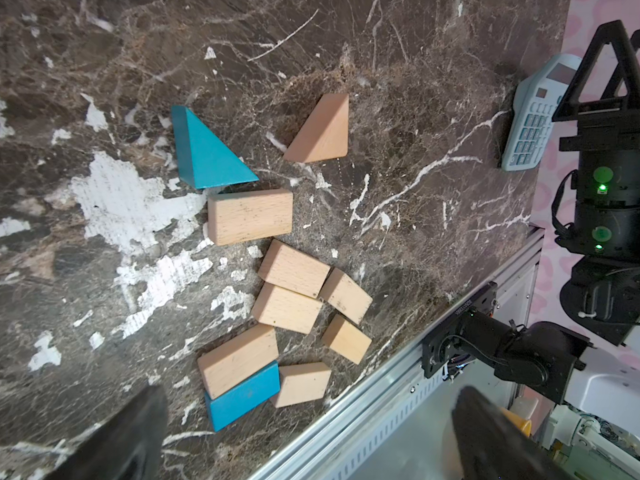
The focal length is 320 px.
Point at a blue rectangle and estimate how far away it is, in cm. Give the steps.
Position in the image: (258, 389)
Endpoints: (208, 413), (279, 380)
Apparent span = √((279 − 208)² + (413 − 380)²) = 78 px
Actual span ≈ 6.0 cm
Depth = focal length × actual span ÷ apparent span = 320 × 6.0 ÷ 78 = 24.6 cm
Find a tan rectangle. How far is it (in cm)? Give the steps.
Position in the image: (245, 215)
Endpoints: (208, 220), (292, 213)
Apparent span = √((292 − 208)² + (220 − 213)²) = 84 px
Actual span ≈ 6.1 cm
Depth = focal length × actual span ÷ apparent span = 320 × 6.1 ÷ 84 = 23.2 cm
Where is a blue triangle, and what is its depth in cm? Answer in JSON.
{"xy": [210, 167], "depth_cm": 17.7}
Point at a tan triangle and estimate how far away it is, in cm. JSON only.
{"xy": [321, 141], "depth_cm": 21.9}
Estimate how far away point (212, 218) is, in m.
0.206
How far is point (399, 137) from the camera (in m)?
0.314
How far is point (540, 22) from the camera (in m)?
0.430
